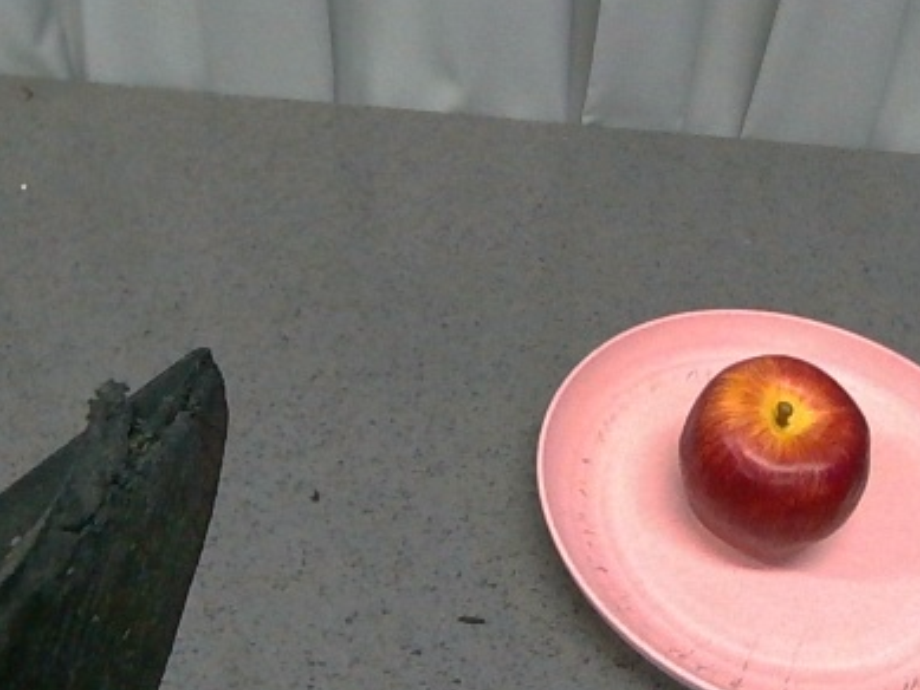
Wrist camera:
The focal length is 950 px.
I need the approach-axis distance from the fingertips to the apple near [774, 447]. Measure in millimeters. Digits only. 202
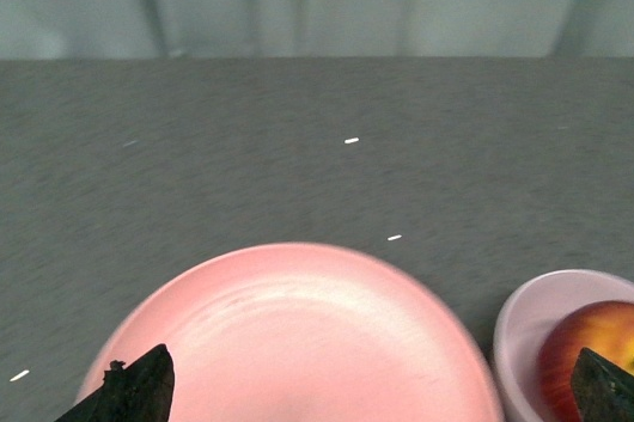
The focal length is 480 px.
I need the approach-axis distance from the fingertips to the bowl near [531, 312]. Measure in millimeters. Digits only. 164
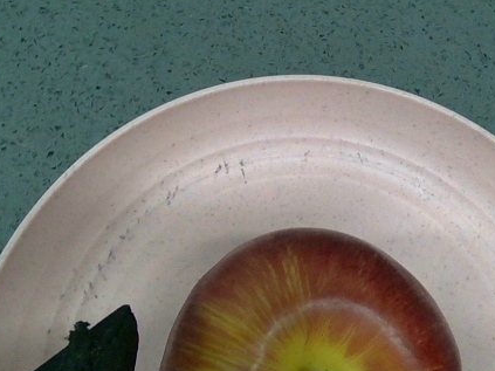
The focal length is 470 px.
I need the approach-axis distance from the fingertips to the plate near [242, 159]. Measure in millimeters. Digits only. 96
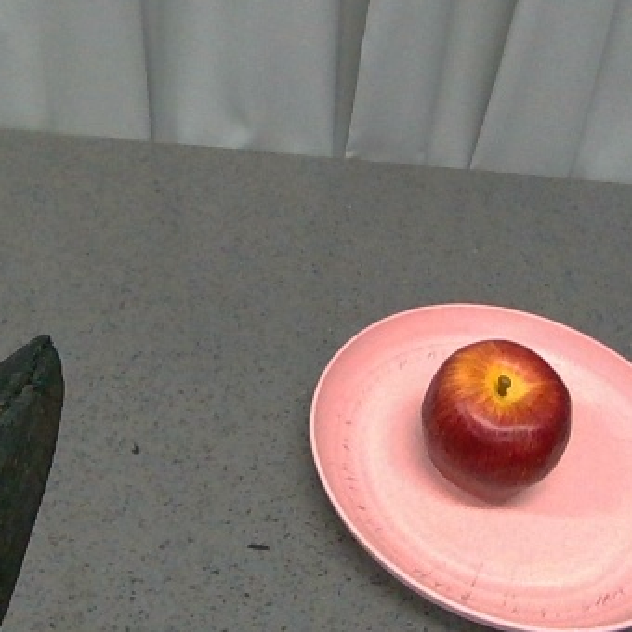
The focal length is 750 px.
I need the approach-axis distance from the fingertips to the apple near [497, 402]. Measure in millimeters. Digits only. 209
